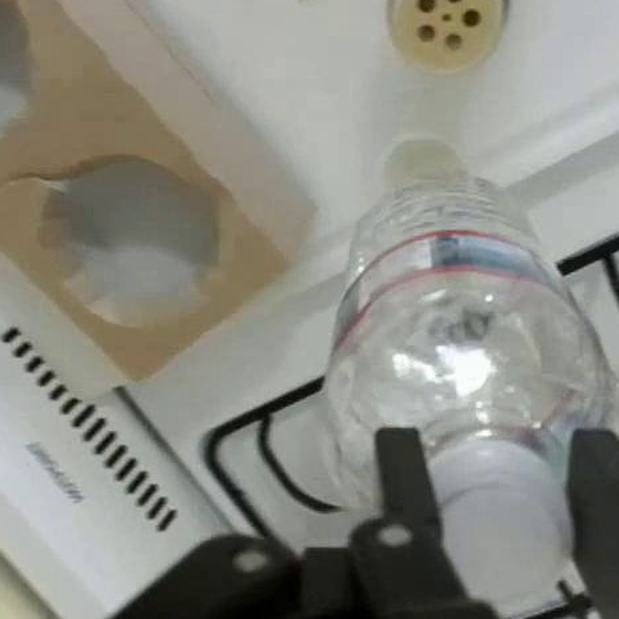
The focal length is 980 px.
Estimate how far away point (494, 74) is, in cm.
45.7
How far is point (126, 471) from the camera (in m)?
0.609
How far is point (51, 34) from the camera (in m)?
0.401
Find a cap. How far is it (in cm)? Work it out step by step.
Pixel: (494, 476)
Endpoints: (487, 439), (521, 600)
Apparent size = √((521 − 487)² + (600 − 439)²) = 165 px
True size ≈ 2.9 cm
Depth = focal length × true size ÷ apparent size = 980 × 2.9 ÷ 165 = 17.2 cm
